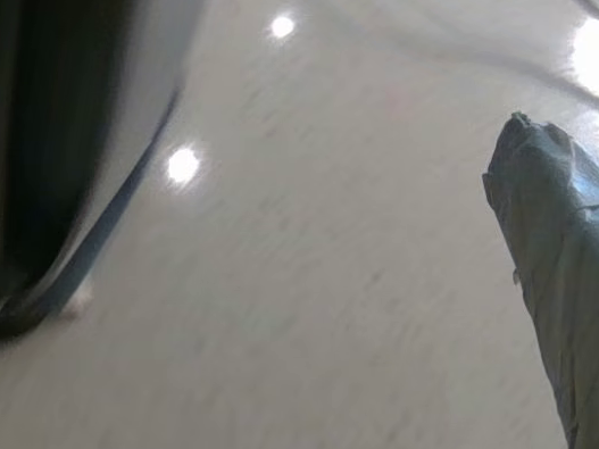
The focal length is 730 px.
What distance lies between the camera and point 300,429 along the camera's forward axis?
0.291 metres

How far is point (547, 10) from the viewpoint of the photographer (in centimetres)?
51.3

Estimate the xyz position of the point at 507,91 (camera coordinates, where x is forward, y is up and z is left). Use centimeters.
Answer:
(45.5, 7.9, -12.0)

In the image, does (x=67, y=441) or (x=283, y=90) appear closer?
(x=67, y=441)

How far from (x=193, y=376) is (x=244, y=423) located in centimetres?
2.6

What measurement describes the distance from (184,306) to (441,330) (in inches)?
4.58

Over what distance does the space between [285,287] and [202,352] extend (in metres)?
0.050

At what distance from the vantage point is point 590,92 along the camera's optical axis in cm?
48.2

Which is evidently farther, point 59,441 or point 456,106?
point 456,106

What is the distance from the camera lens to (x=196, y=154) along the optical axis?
342mm

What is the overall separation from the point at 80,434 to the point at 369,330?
13.1 centimetres

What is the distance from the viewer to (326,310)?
1.061 feet

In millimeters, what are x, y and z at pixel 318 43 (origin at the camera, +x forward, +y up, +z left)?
(415, 102, -10)

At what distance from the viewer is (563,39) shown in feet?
1.648

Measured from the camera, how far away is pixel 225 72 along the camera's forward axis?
1.238 ft

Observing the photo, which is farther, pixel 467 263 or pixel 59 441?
pixel 467 263

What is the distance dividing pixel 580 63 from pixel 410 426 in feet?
0.958

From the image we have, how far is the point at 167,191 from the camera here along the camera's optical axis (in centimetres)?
32.5

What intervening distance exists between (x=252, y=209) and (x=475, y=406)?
4.88 inches

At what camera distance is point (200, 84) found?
0.367m

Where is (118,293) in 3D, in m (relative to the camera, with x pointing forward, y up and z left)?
(0.291, -0.028, 0.073)
